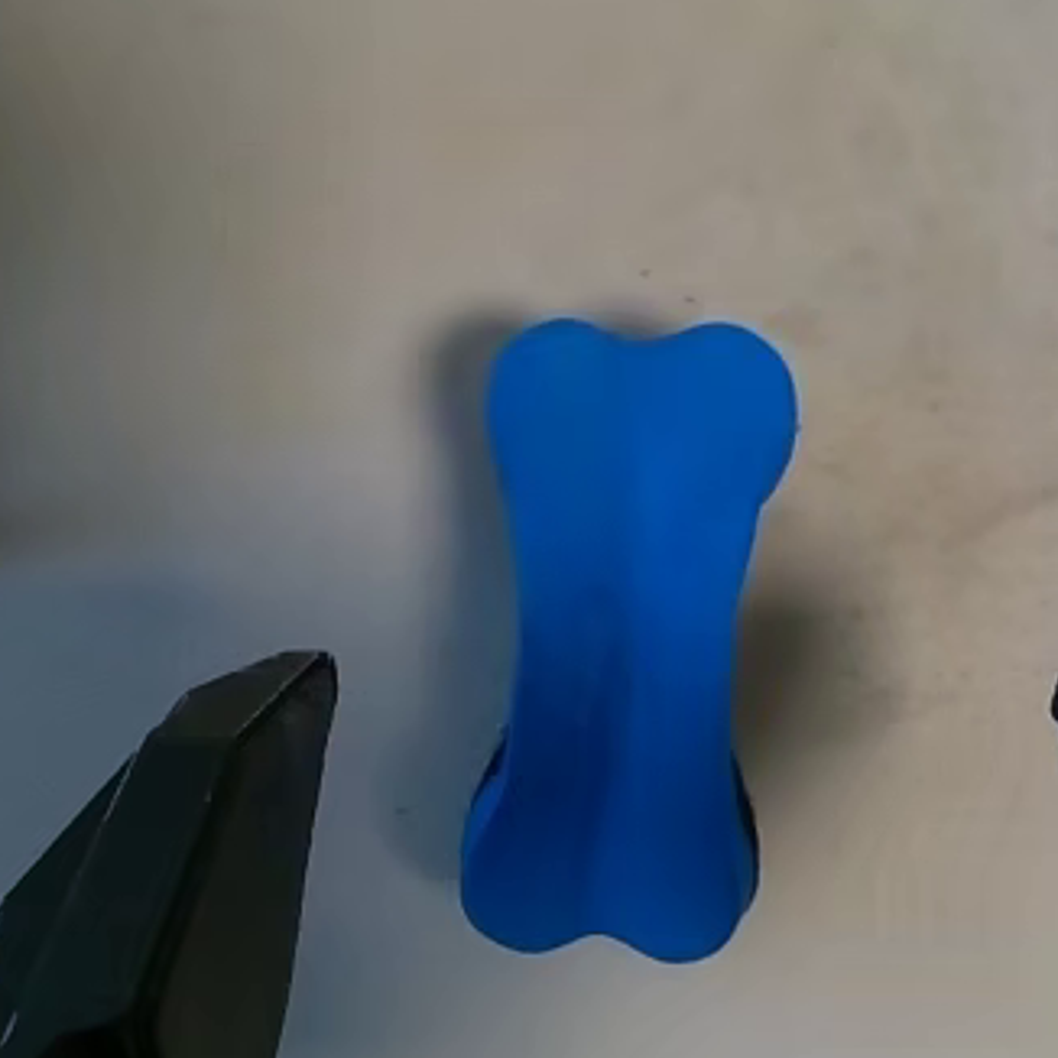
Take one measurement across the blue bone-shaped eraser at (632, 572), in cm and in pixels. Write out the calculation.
Real size ≈ 6.9 cm
Edges: (614, 940), (644, 337)
Size in pixels = sqrt((644 - 614)^2 + (940 - 337)^2) = 604 px
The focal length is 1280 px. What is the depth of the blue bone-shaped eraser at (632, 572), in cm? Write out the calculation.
Distance = focal length * real size / size in pixels = 1280 * 6.9 / 604 = 14.6 cm
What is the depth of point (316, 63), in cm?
16.2
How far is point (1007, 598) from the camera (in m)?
0.164
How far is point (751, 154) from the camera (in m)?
0.161
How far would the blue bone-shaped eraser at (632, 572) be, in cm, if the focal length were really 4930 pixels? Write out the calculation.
Distance = focal length * real size / size in pixels = 4930 * 6.9 / 604 = 56.3 cm
